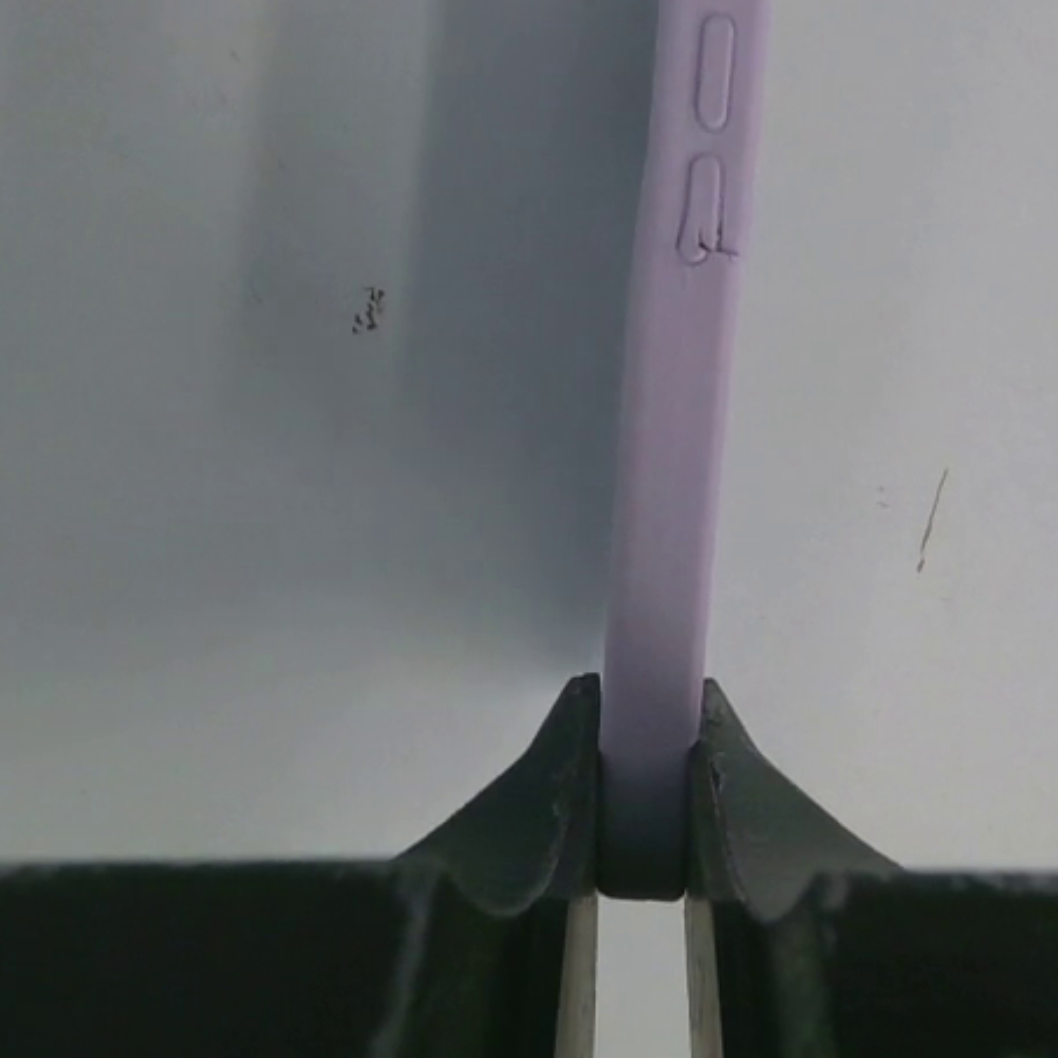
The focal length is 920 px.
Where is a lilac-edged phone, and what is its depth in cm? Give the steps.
Position in the image: (711, 40)
Edges: (622, 441), (720, 451)
Size in the image = √((720 − 622)² + (451 − 441)²) = 99 px
Real size ≈ 1.1 cm
Distance = focal length × real size ÷ size in the image = 920 × 1.1 ÷ 99 = 10.2 cm
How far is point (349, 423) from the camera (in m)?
0.149
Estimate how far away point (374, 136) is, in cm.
14.0
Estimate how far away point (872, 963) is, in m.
0.032
